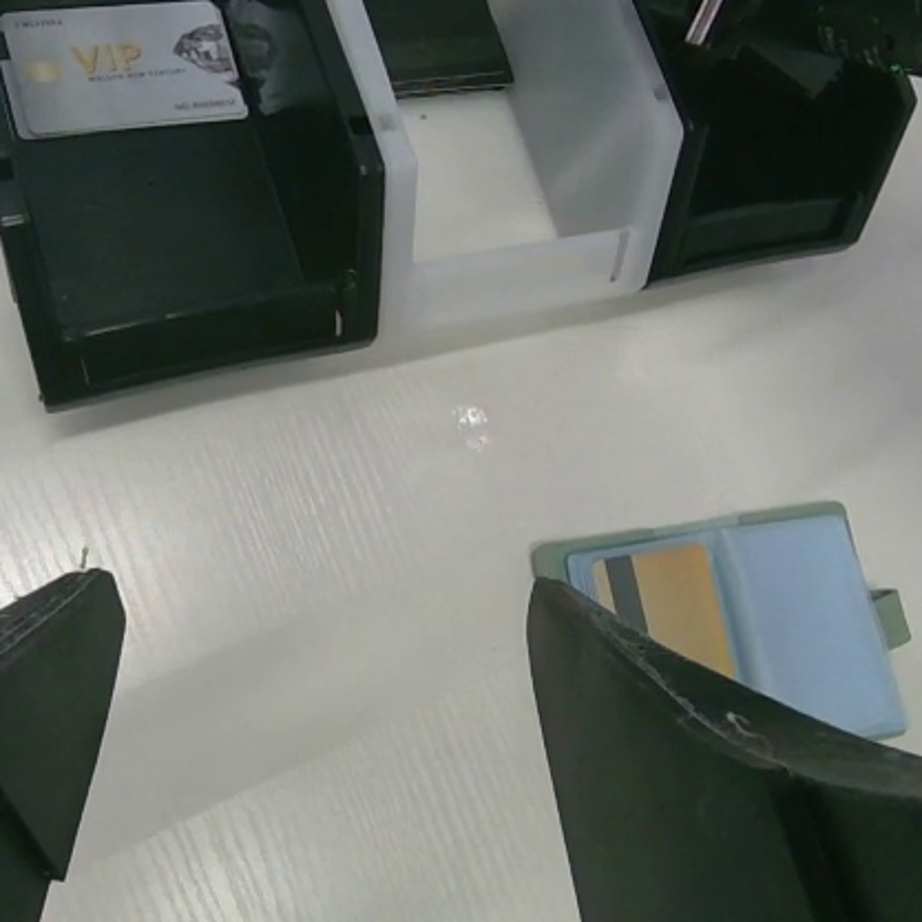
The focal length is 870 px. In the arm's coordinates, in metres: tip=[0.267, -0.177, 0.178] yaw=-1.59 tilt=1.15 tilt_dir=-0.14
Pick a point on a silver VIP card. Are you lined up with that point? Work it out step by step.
Silver VIP card: pixel (120, 65)
Going straight down, the gripper lands at: (215, 647)
Error right in the image ≈ -0.049 m
Error up in the image ≈ 0.224 m
Image right, in the arm's axes = (cos(yaw), sin(yaw)) = (cos(-1.59), sin(-1.59)) = (-0.019, -1.000)
Image up, in the arm's axes = (-sin(yaw), cos(yaw)) = (1.000, -0.019)
Move = error right × image right + error up × image up = -0.049 × (-0.019, -1.000) + 0.224 × (1.000, -0.019) = (0.225, 0.045) m
Goal = tip + move = (0.267, -0.177) + (0.225, 0.045) = (0.492, -0.132) m
Length of the move = √(0.225² + 0.045²) = 0.229 m
Lined up (within 0.02 m)? 0.229 ≥ 0.02, so no
